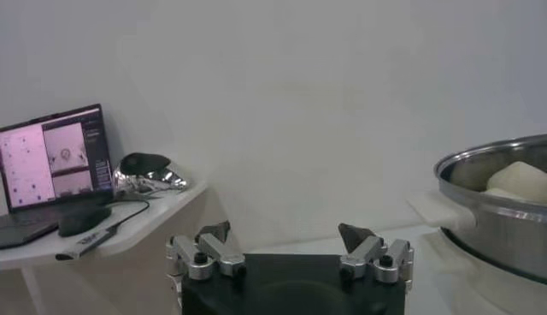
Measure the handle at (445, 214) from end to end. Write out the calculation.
Real size ~ 7.7 cm
Endpoints: (413, 196), (468, 228)
Size in pixels = sqrt((468 - 413)**2 + (228 - 196)**2) = 64 px
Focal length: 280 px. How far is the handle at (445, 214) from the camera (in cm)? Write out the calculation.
Distance = focal length * real size / size in pixels = 280 * 7.7 / 64 = 33.7 cm
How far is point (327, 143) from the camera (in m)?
0.69
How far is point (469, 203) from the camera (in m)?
0.29
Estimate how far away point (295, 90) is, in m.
0.68
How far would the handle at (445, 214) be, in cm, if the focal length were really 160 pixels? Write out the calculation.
Distance = focal length * real size / size in pixels = 160 * 7.7 / 64 = 19.2 cm
